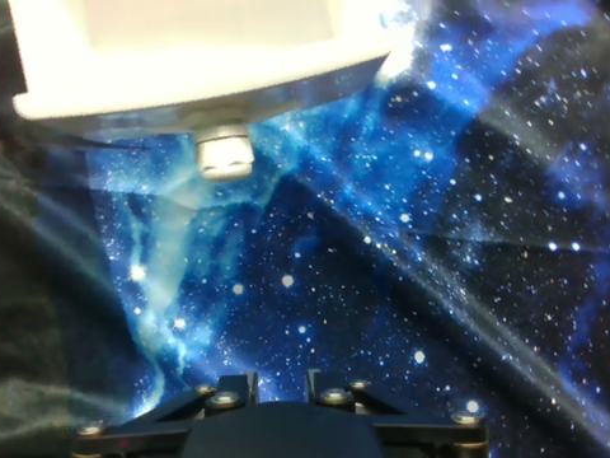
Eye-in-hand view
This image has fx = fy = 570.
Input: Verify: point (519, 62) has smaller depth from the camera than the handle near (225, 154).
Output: no
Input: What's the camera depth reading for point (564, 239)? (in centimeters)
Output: approx. 44.8 cm
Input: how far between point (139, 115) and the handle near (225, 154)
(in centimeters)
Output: approx. 4.2 cm
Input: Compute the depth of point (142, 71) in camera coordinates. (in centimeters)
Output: approx. 32.6 cm
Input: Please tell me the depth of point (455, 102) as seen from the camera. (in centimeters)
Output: approx. 44.1 cm
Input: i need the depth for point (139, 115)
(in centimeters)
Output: approx. 25.4 cm
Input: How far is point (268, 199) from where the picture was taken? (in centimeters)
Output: approx. 43.5 cm
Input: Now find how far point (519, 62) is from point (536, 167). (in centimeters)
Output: approx. 8.1 cm
